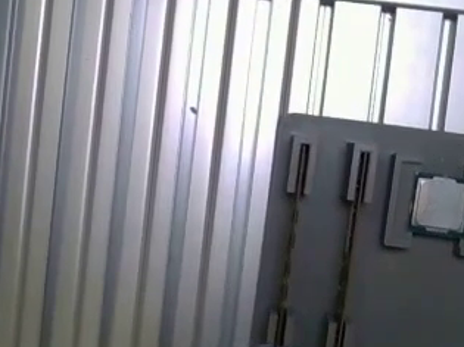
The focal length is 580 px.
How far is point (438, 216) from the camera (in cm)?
35.5
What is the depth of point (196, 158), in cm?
37.6
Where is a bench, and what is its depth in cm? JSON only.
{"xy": [117, 194], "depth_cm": 38.0}
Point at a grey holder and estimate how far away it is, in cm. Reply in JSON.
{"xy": [410, 312], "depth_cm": 36.9}
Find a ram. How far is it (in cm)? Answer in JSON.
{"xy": [349, 255], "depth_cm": 36.5}
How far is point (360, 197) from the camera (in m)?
0.346
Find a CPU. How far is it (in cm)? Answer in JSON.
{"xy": [439, 205], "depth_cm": 35.5}
